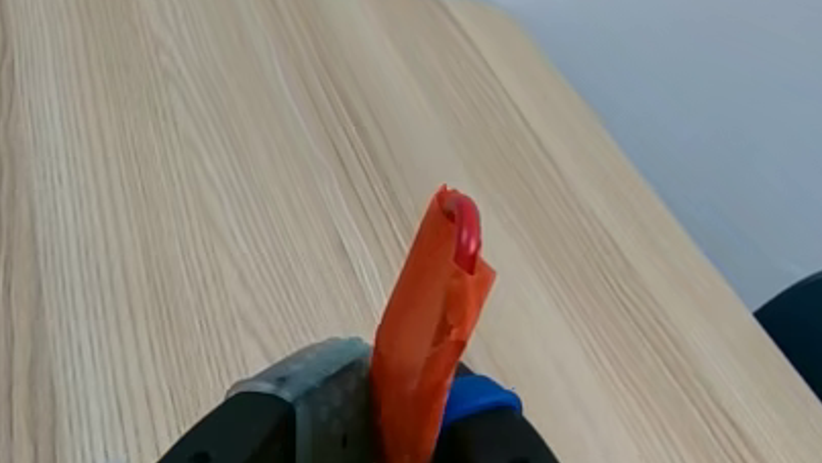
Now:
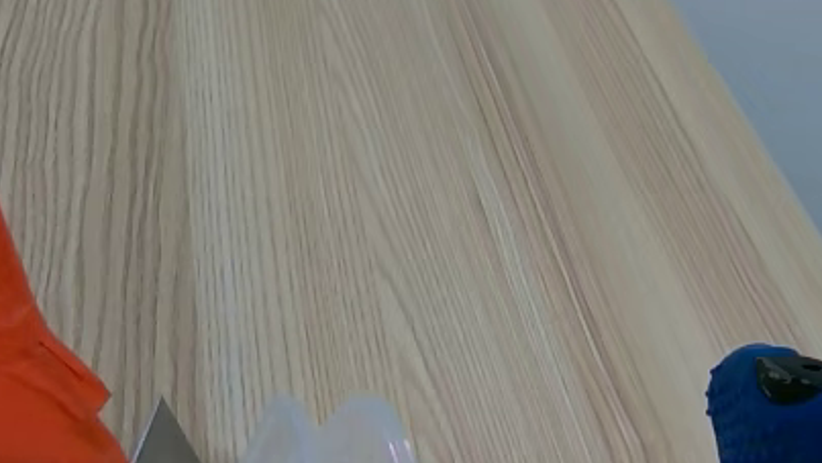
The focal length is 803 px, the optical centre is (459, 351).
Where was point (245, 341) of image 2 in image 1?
[107, 412]
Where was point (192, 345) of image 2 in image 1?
[52, 423]
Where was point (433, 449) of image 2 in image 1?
out of view
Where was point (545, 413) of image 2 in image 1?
hidden
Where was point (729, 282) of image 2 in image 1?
[599, 291]
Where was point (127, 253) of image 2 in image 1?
out of view
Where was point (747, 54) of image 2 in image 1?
[605, 72]
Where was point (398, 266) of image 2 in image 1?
[262, 318]
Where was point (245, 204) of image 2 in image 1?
[101, 278]
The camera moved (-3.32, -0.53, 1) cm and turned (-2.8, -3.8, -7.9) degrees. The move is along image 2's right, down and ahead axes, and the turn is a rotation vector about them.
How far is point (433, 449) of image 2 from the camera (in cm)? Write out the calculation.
Match in image 1: out of view, so can't triangulate
Depth by eye ~ 29.7 cm
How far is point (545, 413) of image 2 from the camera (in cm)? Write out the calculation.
Match in image 1: hidden, so can't triangulate
Depth by eye ~ 33.0 cm
